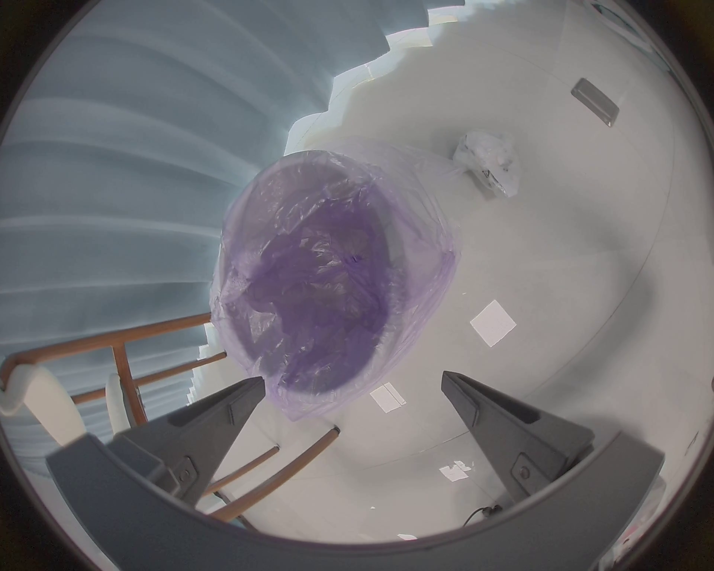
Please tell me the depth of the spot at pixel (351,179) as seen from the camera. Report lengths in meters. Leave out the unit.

0.116

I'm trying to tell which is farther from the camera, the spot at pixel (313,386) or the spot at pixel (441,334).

spot at pixel (441,334)

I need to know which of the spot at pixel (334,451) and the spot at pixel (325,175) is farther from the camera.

spot at pixel (334,451)

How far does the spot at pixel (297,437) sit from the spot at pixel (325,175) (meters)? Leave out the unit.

0.733

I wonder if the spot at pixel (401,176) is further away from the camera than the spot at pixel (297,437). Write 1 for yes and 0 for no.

0

